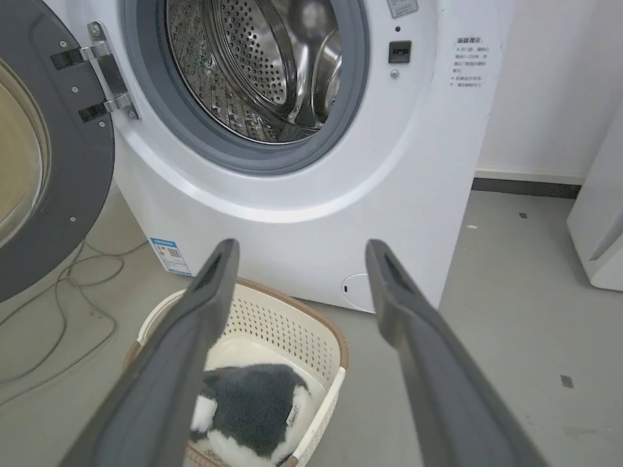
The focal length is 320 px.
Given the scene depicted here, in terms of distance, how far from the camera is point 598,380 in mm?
523

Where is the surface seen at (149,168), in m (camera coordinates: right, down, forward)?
(-0.285, -0.114, 0.543)

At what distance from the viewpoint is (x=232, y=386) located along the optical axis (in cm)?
44.1

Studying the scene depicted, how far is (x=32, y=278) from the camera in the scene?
1.479ft

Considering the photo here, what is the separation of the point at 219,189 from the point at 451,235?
1.237ft

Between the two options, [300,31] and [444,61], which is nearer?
[444,61]

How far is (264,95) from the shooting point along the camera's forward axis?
2.623 feet

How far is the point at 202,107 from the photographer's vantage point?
1.774ft

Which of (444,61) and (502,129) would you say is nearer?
(444,61)

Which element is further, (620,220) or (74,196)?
(620,220)

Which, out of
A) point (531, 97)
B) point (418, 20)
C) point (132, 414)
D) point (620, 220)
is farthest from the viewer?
point (531, 97)

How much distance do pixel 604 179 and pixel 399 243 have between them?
474 millimetres

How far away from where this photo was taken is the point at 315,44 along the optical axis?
0.69 meters

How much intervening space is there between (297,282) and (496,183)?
658 mm

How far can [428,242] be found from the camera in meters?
0.47

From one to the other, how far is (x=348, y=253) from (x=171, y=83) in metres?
0.40

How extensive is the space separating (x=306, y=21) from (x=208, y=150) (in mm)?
395

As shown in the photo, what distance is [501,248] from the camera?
76.4 centimetres

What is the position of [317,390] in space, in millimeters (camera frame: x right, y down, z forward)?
(8, 240, 487)

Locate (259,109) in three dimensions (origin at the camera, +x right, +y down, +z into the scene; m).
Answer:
(-0.131, -0.310, 0.786)

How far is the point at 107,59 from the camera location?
1.435ft

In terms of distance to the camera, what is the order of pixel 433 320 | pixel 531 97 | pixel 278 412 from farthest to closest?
pixel 531 97 → pixel 278 412 → pixel 433 320

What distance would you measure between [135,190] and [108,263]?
389mm
